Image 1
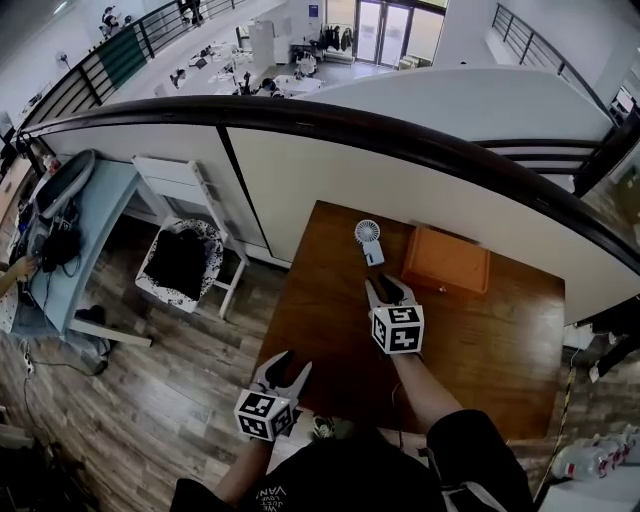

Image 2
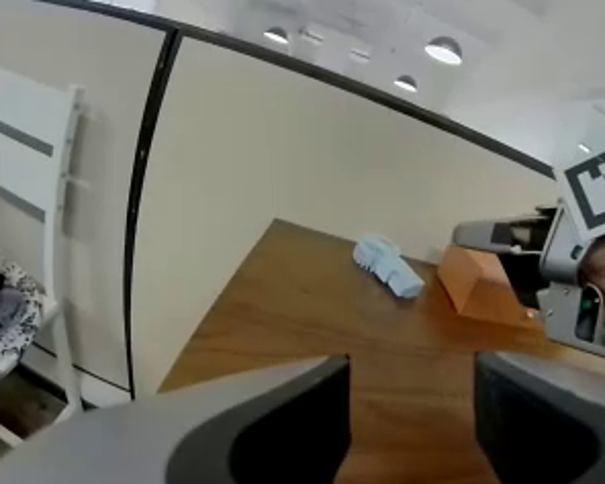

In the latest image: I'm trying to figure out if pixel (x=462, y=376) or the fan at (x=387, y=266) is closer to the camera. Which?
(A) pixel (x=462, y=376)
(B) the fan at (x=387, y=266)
A

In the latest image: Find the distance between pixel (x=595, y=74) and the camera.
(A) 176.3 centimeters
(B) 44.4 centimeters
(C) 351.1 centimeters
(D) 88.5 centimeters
A

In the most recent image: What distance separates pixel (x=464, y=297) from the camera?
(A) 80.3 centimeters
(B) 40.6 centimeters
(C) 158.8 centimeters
B

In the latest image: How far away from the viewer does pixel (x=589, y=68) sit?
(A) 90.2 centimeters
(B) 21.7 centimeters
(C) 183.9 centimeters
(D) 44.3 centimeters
C

